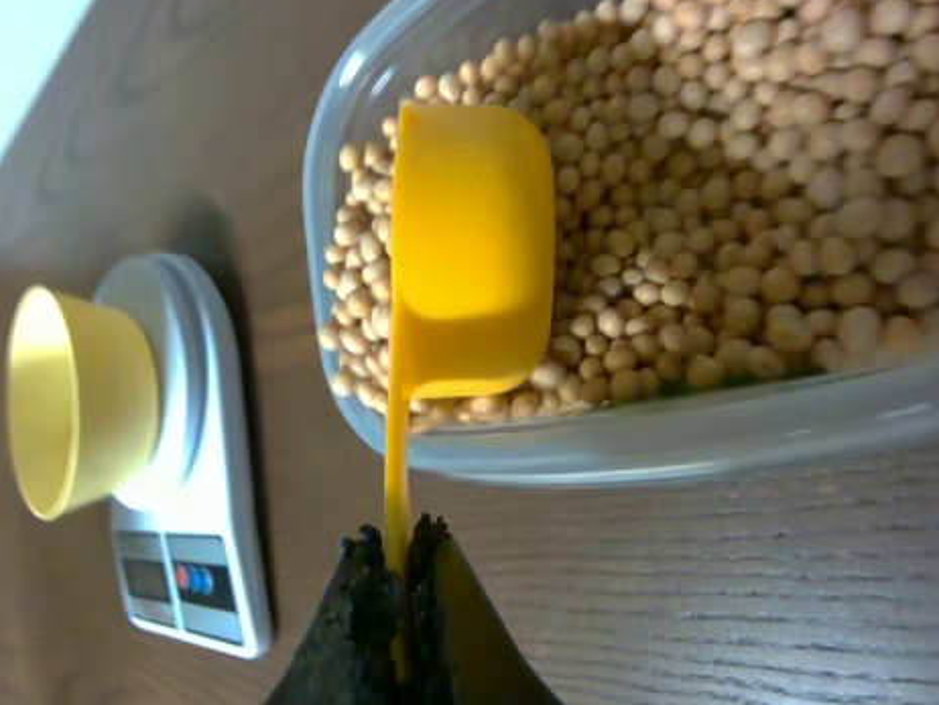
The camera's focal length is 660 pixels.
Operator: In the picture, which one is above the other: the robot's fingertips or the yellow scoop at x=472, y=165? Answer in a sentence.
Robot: In the picture, the yellow scoop at x=472, y=165 is above the robot's fingertips.
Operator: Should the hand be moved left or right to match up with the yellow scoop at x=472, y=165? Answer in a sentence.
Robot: To line up with the yellow scoop at x=472, y=165, the gripper must shift right.
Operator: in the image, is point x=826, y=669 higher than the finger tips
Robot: No.
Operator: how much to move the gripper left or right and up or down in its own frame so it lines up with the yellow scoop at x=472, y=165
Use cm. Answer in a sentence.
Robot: Aligning the claw with the yellow scoop at x=472, y=165 in the end effector's frame takes 1.6cm to the right and 5.3cm up.
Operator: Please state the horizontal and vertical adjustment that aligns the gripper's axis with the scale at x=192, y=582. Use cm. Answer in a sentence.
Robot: To line the gripper up with the scale at x=192, y=582 in its own frame, it should move 10.3cm to the left and 18.6cm down.
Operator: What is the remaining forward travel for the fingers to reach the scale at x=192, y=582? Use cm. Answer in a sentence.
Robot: The along-axis distance from the fingertips to the scale at x=192, y=582 works out to 19.8cm.
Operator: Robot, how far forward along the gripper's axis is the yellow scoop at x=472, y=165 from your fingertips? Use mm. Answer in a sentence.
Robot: Depth-wise, along the approach, the yellow scoop at x=472, y=165 lies in front of the fingers by 51mm.
